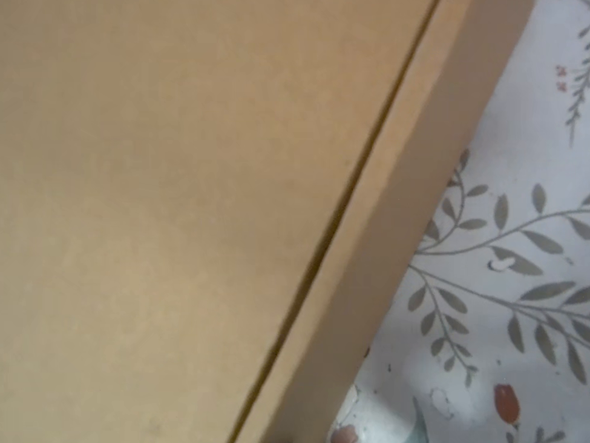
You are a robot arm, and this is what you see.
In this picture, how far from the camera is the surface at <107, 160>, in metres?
Roughly 0.104 metres.

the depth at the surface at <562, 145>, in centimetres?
The surface at <562, 145> sits about 9.5 centimetres away.

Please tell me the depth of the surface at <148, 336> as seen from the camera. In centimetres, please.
9.4 centimetres from the camera.

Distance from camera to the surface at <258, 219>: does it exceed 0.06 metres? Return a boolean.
true

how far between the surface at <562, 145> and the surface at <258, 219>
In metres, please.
Approximately 0.079 metres.

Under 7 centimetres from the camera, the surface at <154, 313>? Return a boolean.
false

